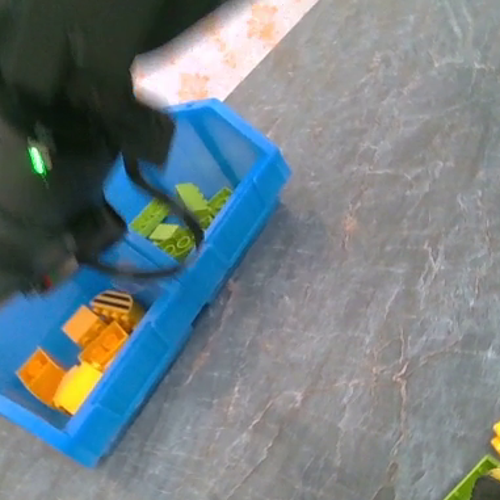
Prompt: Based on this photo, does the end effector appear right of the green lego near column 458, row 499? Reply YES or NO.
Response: NO.

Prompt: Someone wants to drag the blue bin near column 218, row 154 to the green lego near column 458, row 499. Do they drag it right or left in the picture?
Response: Right.

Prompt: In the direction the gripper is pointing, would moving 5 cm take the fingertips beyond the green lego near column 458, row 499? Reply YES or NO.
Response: NO.

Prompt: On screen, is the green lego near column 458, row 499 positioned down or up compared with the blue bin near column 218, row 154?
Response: Down.

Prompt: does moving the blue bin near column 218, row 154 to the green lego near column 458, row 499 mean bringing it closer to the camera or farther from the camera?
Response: Closer.

